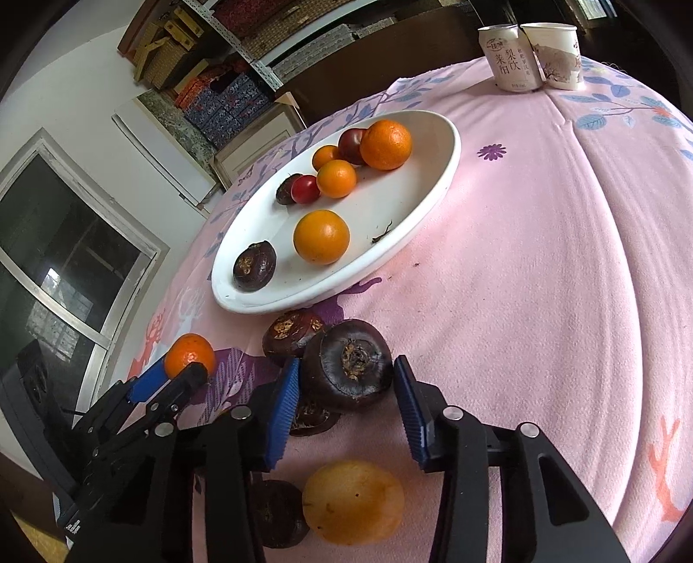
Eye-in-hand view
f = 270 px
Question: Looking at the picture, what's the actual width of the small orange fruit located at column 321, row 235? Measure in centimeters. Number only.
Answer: 3.6

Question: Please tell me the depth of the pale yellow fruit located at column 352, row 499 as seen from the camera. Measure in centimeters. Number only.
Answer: 7.4

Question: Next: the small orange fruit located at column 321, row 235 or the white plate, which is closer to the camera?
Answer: small orange fruit

